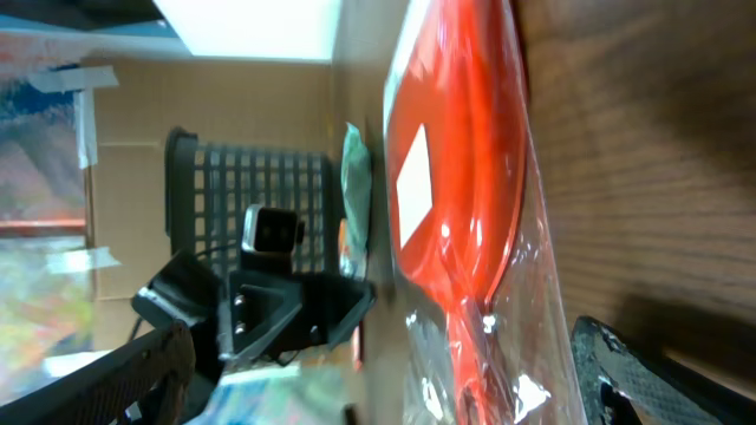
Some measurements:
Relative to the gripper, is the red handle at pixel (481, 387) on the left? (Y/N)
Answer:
N
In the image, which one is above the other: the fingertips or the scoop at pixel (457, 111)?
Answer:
In the image, the scoop at pixel (457, 111) is above the fingertips.
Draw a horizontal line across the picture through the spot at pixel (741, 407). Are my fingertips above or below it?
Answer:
In the picture, the fingertips are above the spot at pixel (741, 407).
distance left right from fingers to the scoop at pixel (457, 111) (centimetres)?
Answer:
With respect to the gripper tips, the lateral displacement of the scoop at pixel (457, 111) is 3.5 centimetres to the right.
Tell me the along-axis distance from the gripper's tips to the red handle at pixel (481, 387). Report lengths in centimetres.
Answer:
The red handle at pixel (481, 387) lies ahead of the gripper tips, along the gripper axis, by 4.2 centimetres.
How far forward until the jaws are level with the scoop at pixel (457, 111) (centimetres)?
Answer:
The approach-axis offset between the TCP and the scoop at pixel (457, 111) is 9.5 centimetres.
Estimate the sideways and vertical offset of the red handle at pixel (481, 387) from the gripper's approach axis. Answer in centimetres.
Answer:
To center the red handle at pixel (481, 387) on the tool axis, the gripper moves 4.4 centimetres to the right and 6.1 centimetres down.
